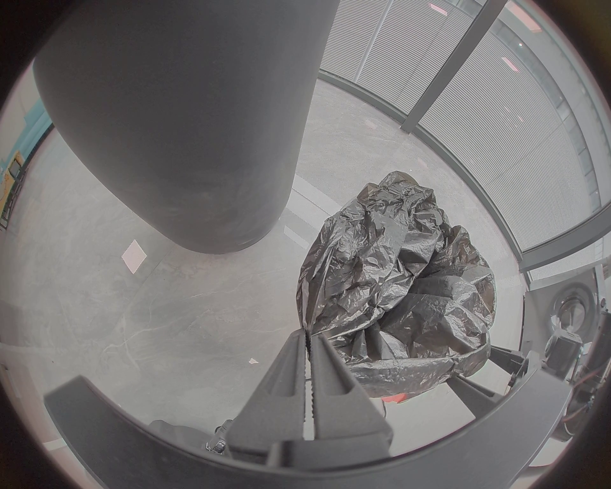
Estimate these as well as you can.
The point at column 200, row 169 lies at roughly 11 centimeters from the camera.
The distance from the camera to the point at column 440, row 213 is 14 centimeters.
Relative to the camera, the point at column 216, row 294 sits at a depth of 31 centimeters.
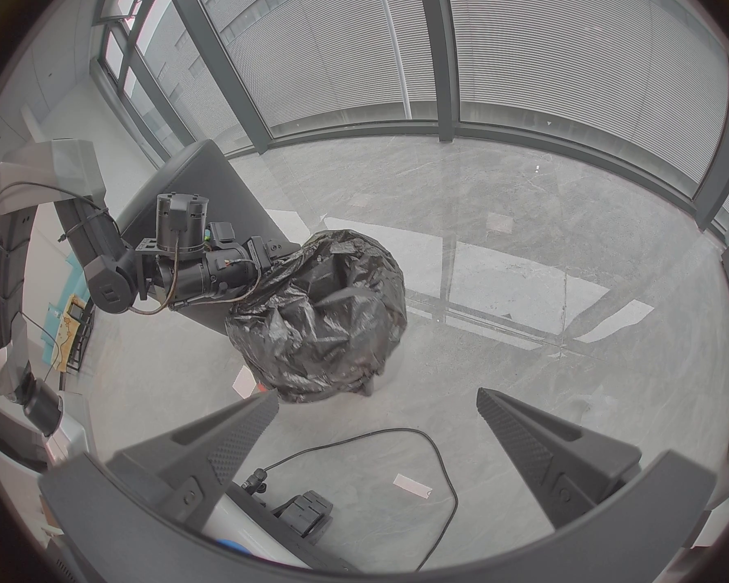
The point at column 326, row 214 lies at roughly 77 centimeters from the camera.
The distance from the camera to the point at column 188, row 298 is 19 centimeters.
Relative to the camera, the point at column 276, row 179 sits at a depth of 109 centimeters.
